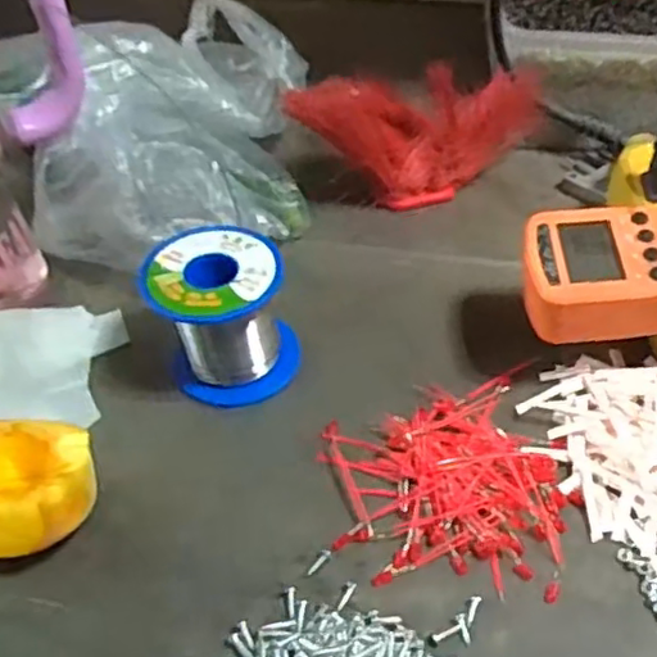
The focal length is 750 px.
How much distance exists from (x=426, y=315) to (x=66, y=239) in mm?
208

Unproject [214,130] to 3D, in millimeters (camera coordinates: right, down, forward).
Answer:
(-59, -108, 477)

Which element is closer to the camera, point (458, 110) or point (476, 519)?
point (476, 519)

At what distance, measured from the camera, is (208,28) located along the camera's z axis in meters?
0.56

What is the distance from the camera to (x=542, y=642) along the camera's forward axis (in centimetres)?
29.6

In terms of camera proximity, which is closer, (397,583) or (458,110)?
(397,583)

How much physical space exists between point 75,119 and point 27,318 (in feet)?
0.36

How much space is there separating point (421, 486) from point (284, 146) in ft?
0.96

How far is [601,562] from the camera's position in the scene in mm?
317

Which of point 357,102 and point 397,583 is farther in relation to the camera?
point 357,102

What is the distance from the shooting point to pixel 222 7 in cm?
54.7

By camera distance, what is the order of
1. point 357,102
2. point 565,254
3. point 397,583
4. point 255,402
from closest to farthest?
point 397,583 → point 565,254 → point 255,402 → point 357,102

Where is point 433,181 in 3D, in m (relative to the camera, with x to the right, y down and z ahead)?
(0.073, -0.092, 0.509)

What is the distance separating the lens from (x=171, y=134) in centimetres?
47.5

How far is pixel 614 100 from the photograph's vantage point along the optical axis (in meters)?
0.52

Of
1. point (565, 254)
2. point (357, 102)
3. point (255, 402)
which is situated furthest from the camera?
point (357, 102)

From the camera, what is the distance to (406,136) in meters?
0.51

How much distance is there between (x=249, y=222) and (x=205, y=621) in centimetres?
23.6

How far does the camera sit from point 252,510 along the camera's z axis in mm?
361

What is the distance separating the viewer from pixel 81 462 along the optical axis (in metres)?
0.34

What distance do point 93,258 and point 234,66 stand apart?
6.60 inches

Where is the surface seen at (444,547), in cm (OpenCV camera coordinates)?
(5.4, 10.1, 32.9)

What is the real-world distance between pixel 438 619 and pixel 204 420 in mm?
161
